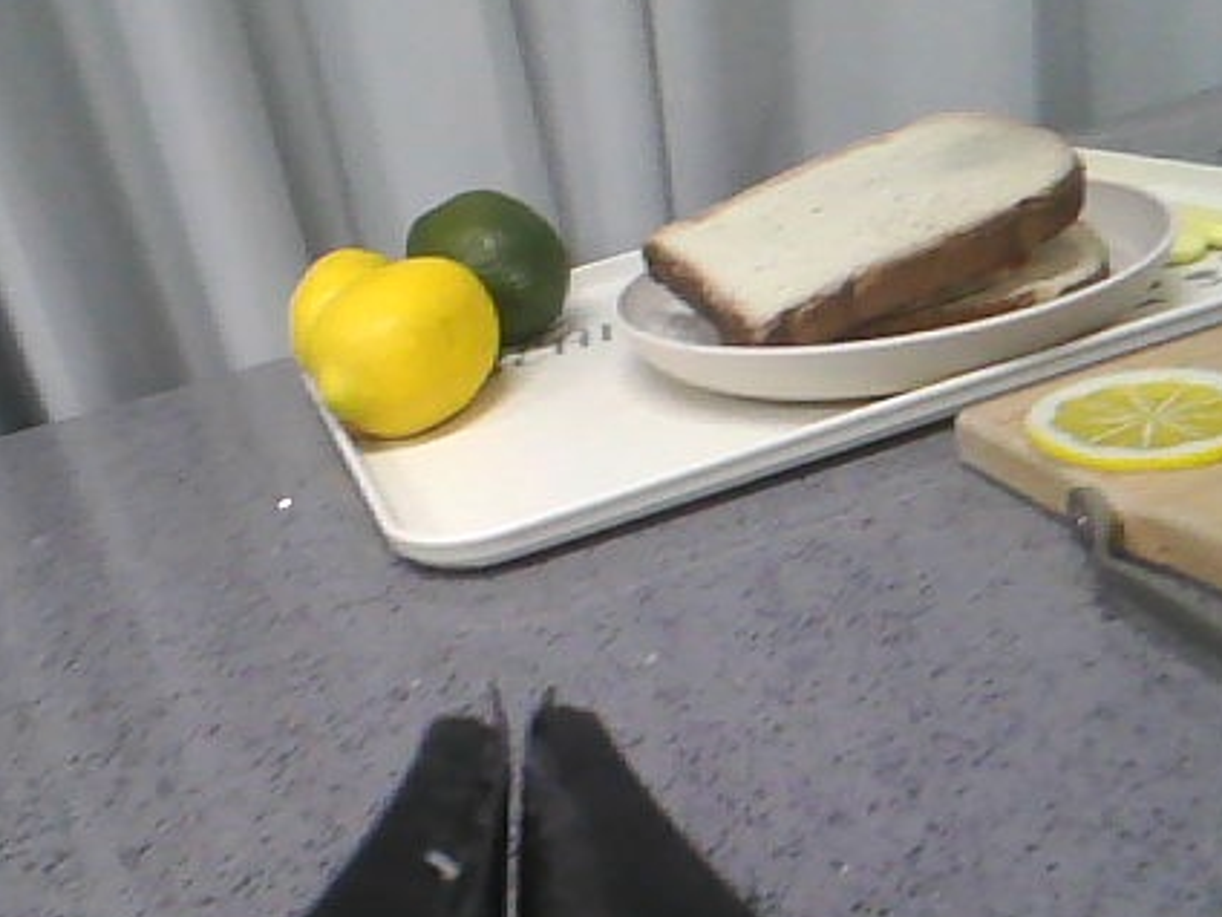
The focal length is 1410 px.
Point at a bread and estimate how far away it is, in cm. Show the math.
Location: (877, 229)
Endpoints: (685, 302), (1076, 154)
Size in pixels = sqrt((1076 - 685)^2 + (302 - 154)^2) = 418 px
Physical size: about 13.8 cm
Distance = focal length * physical size / size in pixels = 1410 * 13.8 / 418 = 46.6 cm
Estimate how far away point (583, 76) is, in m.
0.702
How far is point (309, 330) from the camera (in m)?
0.569
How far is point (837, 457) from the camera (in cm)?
43.8
